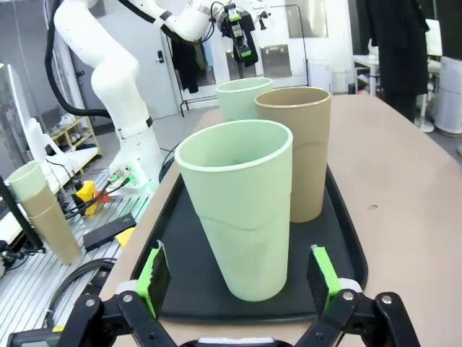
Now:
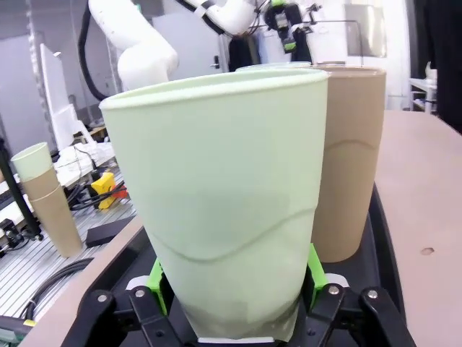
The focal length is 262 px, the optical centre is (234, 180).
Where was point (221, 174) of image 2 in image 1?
[268, 178]
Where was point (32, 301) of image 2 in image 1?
[49, 310]
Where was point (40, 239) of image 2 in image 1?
[43, 252]
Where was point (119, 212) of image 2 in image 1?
[106, 216]
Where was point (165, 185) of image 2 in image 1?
[243, 185]
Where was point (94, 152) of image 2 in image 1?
[66, 163]
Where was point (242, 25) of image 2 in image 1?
[198, 34]
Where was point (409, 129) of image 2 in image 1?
[352, 112]
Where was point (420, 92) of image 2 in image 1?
[364, 68]
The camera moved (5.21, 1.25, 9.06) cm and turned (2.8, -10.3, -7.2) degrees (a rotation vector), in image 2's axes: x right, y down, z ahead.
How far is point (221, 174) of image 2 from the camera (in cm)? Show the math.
Match in image 1: (268, 178)
Lens distortion: small
With the camera's turn undone = (268, 178) rotated by (-2.8, 10.3, 7.2) degrees = (317, 198)
Disparity in x = 317 - 221 = 96 px
Pixels from centre = 317 - 234 = 83 px
Depth = (focal length * move right - pixels from centre * move ahead) / disparity = (262 * 5.21 - 83 * 9.06) / 96 = (1365.02 - 751.98) / 96 = 613.04 / 96 = 6.4 cm
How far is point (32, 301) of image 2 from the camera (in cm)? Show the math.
Match in image 1: (49, 310)
Lens distortion: too large to triangulate
Depth by eye ~ 36.1 cm
